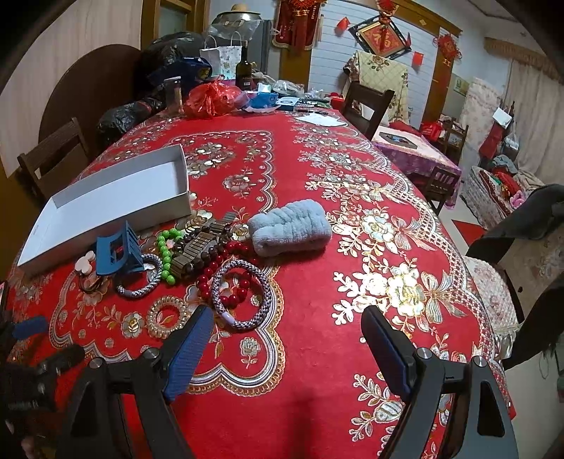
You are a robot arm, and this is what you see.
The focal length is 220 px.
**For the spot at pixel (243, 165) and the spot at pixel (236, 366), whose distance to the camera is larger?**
spot at pixel (243, 165)

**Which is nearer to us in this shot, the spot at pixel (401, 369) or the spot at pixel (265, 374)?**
spot at pixel (401, 369)

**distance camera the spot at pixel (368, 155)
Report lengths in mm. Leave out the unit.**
456

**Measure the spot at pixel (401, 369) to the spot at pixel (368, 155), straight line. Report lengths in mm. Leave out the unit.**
502

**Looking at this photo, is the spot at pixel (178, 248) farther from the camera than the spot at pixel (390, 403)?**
Yes.

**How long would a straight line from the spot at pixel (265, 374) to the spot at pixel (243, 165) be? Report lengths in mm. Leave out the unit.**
336

